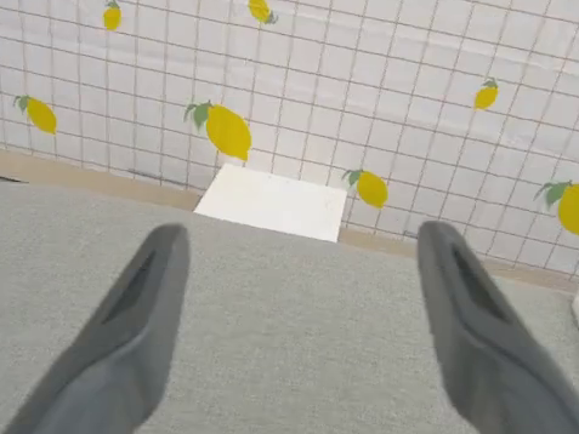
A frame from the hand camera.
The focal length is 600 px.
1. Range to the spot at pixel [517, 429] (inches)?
2.7 inches
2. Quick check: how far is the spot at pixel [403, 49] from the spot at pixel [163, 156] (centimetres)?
44.5 centimetres
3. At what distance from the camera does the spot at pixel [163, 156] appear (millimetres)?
1033 millimetres
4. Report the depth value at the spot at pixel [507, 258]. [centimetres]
102.2 centimetres
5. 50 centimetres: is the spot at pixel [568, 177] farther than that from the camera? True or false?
true
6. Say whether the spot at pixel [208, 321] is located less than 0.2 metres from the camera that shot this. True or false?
false
